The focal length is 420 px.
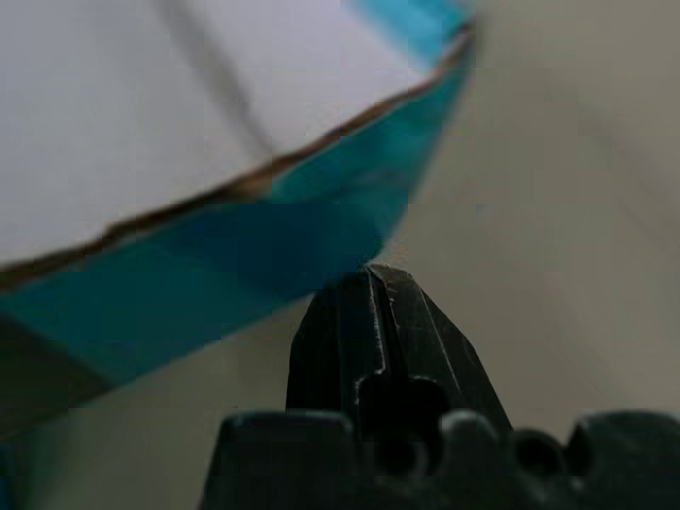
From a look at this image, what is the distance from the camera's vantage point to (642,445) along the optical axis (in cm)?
5.0

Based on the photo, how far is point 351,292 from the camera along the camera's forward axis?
0.08 m

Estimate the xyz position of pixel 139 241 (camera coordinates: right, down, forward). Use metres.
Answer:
(-0.029, -0.002, 0.061)

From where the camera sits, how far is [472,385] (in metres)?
0.06

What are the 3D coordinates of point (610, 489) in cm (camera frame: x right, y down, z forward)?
(3.1, 2.6, 4.6)

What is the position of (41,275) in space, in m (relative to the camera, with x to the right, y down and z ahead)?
(-0.045, 0.003, 0.063)

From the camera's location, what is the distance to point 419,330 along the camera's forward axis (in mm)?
69

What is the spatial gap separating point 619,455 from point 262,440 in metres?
0.04

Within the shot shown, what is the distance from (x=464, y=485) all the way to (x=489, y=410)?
0.65 inches

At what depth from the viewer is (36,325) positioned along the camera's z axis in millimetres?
68

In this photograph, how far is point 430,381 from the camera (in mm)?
61

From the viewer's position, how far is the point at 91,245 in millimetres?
60

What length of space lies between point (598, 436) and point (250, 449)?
42mm

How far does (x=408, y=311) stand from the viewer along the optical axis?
0.07 meters

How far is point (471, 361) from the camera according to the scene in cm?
6.8
